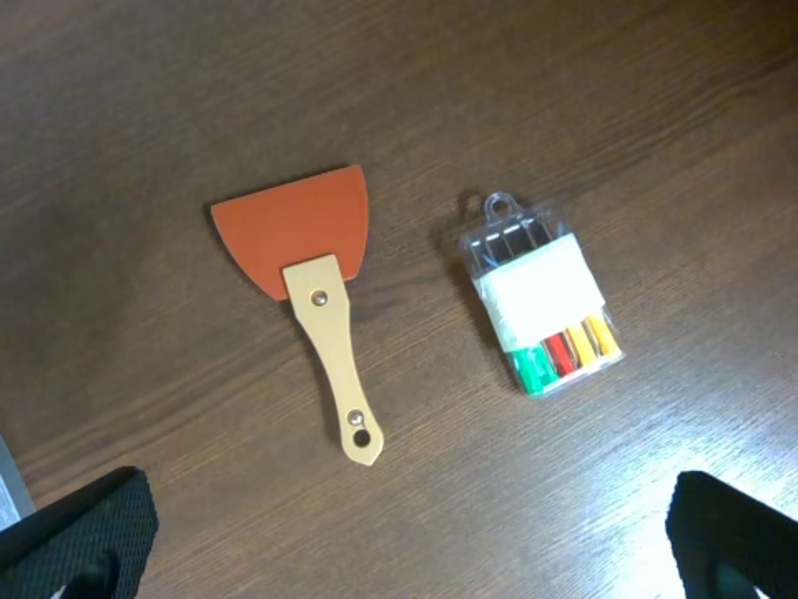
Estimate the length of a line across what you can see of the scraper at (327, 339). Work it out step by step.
Actual size ≈ 18.0 cm
Opposite edges: (285, 185), (362, 463)
Size in pixels = √((362 − 285)² + (463 − 185)²) = 288 px
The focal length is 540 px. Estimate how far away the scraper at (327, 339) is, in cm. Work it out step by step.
Distance = focal length × actual size / size in pixels = 540 × 18.0 / 288 = 33.8 cm
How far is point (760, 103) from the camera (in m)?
0.390
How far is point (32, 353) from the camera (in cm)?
33.5
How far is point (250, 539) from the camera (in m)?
0.325
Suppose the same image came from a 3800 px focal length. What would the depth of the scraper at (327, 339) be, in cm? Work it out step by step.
Distance = focal length × actual size / size in pixels = 3800 × 18.0 / 288 = 237.5 cm
